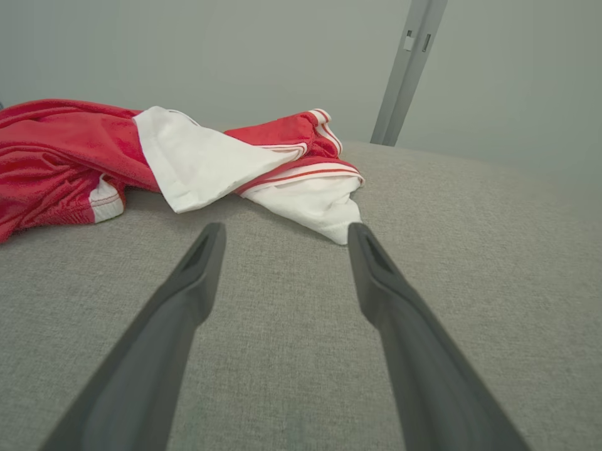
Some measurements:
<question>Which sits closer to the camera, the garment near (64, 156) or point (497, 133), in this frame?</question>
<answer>The garment near (64, 156)</answer>
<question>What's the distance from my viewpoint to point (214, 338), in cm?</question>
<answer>About 17.6 cm</answer>
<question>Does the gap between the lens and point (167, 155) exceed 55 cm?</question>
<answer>No</answer>
